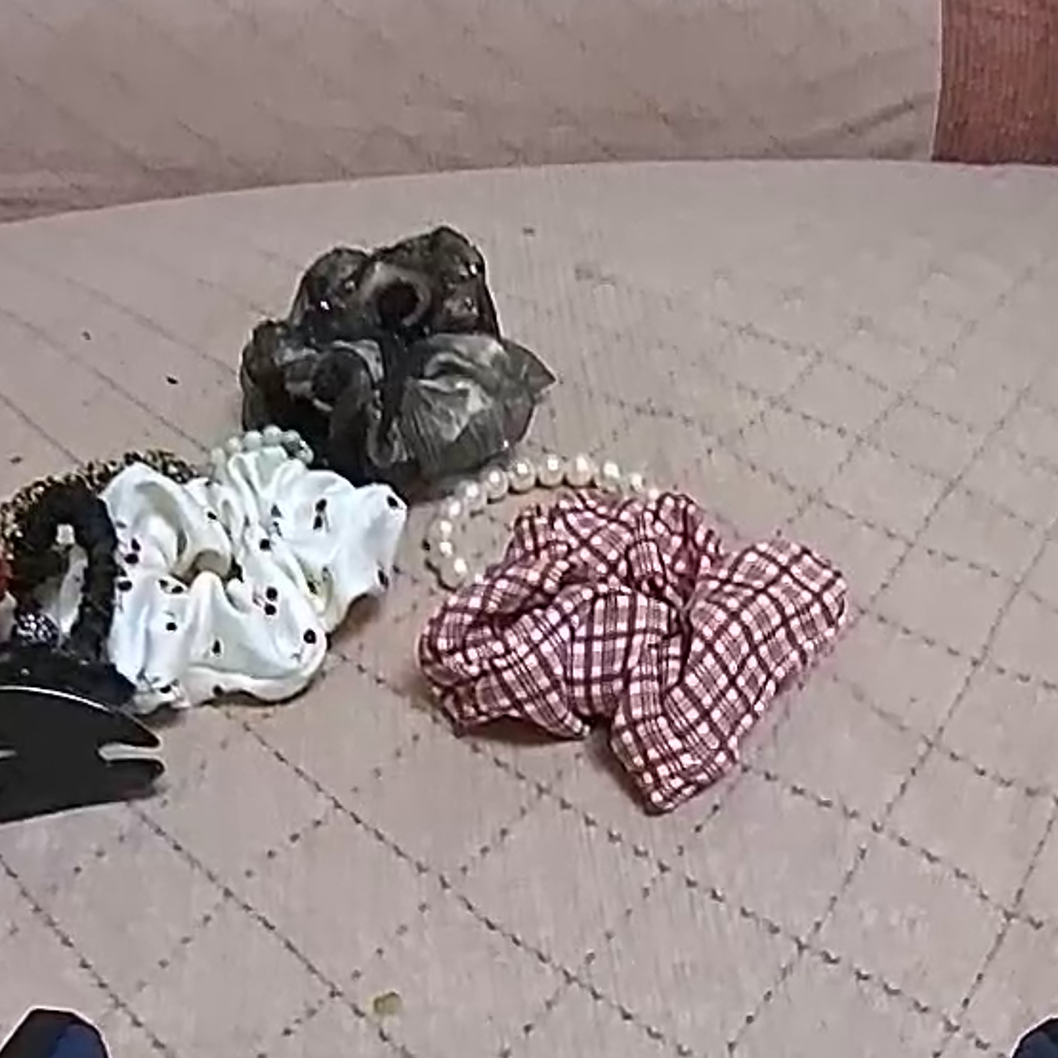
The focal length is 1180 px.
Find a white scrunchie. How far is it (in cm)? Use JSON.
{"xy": [245, 570], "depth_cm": 28.4}
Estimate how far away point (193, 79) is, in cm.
55.0
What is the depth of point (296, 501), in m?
0.302
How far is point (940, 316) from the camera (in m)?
0.425
